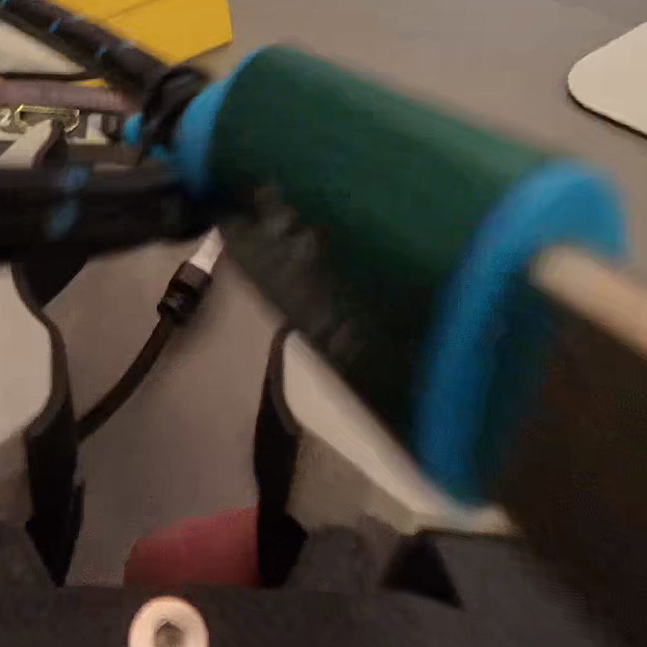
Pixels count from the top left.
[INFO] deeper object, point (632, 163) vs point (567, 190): Point (632, 163).
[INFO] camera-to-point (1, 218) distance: 6 centimeters.
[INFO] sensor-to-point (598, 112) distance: 32 centimeters.
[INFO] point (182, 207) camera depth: 7 centimeters.
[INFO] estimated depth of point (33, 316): 8 centimeters.
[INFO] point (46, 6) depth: 8 centimeters.
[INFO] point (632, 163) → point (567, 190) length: 29 centimeters.
